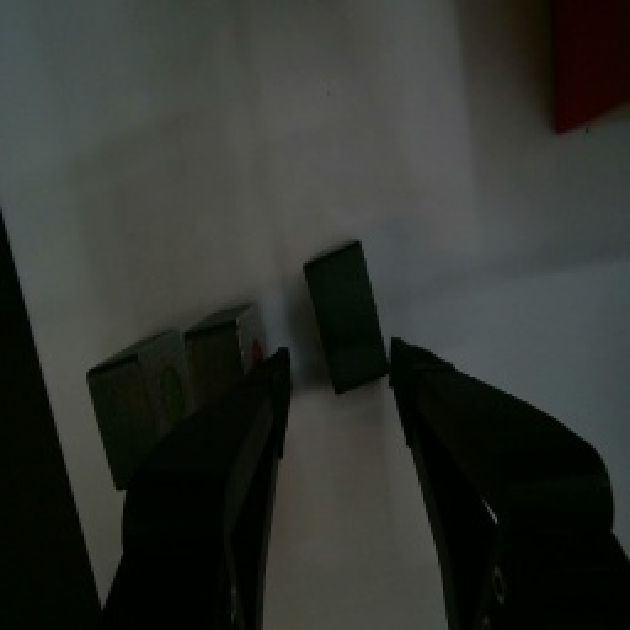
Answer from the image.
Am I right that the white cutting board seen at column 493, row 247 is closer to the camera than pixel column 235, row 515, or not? nope
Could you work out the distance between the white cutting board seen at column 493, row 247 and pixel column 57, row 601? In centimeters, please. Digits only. 24.8
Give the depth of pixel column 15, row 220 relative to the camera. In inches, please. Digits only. 6.8
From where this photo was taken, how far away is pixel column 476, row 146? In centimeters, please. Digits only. 16.2
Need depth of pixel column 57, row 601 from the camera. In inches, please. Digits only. 7.6
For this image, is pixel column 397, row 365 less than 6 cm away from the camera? nope
